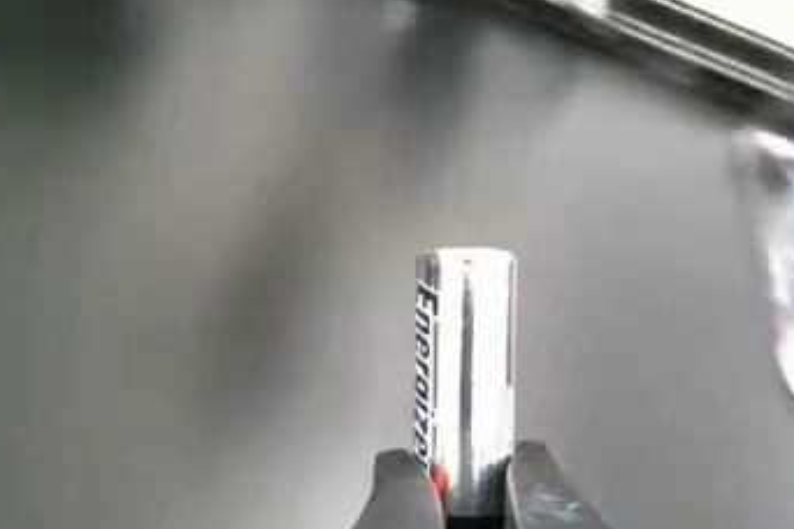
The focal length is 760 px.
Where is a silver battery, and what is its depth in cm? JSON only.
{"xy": [463, 411], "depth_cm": 10.2}
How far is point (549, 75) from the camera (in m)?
0.500
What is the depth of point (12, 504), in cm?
26.9
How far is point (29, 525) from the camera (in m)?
0.267
